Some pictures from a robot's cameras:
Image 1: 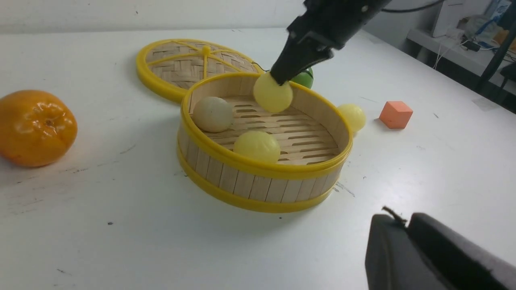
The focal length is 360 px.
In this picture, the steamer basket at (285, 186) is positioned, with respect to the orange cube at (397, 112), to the left.
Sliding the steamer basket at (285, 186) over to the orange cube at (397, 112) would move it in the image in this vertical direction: up.
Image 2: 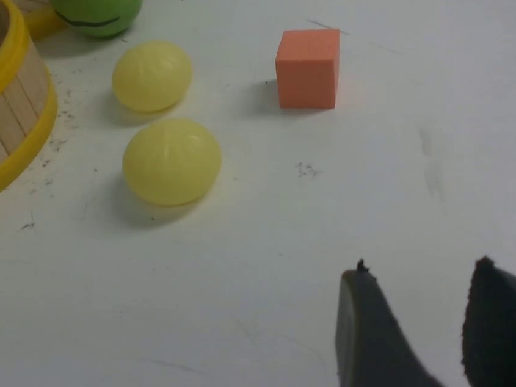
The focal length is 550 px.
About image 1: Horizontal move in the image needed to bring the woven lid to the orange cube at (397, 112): right.
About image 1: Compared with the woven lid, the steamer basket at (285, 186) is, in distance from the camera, closer.
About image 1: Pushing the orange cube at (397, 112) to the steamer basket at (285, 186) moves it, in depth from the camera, closer
